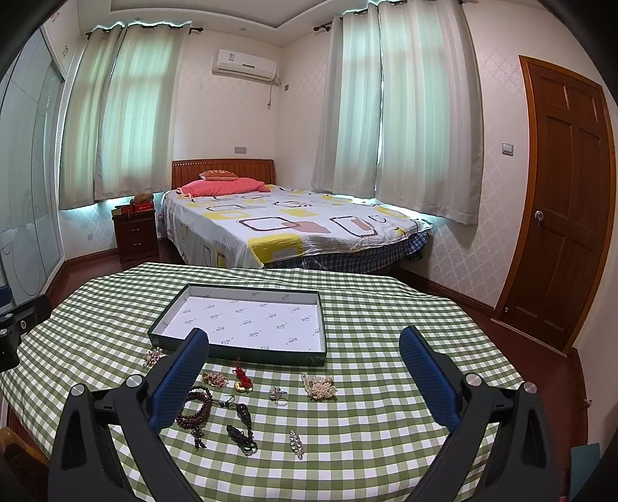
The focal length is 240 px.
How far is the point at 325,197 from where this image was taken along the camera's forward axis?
2154 millimetres

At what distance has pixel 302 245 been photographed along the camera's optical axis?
0.901 meters

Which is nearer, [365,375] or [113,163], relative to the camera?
[365,375]

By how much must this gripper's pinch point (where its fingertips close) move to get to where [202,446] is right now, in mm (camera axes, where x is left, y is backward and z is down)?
(128, -87, 195)

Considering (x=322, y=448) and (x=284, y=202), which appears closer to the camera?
(x=322, y=448)

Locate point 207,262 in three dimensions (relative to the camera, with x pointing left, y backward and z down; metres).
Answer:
(0.467, -1.108, -0.014)

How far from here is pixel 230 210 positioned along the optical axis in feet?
4.287

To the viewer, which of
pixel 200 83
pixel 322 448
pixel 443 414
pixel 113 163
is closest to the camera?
pixel 443 414

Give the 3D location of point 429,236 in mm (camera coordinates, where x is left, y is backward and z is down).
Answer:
(-998, -1653, -222)

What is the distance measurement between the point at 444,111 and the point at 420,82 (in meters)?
0.306

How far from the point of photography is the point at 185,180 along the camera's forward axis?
2.323 meters

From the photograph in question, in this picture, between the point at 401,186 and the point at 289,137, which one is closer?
the point at 401,186

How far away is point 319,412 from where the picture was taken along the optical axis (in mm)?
293

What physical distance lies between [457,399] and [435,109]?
6.388 feet

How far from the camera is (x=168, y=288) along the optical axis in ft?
1.917

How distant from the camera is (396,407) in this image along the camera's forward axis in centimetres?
29.2

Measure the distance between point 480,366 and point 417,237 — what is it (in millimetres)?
1301

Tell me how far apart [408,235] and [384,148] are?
81.7 centimetres

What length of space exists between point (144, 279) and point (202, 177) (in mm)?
2062

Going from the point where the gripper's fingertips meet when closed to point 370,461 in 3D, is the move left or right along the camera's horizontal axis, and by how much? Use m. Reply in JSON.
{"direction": "right", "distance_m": 0.085}

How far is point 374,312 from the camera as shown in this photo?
1.792 ft

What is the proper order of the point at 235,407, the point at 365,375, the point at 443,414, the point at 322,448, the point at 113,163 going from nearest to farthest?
the point at 443,414, the point at 322,448, the point at 235,407, the point at 365,375, the point at 113,163

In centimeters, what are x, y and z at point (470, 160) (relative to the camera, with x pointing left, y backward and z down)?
(-112.8, -117.3, -70.6)

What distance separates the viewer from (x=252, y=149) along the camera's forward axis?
110.57 inches

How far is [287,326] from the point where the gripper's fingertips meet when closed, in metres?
0.364

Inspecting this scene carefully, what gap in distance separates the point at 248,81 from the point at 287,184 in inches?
62.12

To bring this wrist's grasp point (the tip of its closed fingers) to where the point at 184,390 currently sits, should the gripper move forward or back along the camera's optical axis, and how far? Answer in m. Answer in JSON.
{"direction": "back", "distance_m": 0.051}
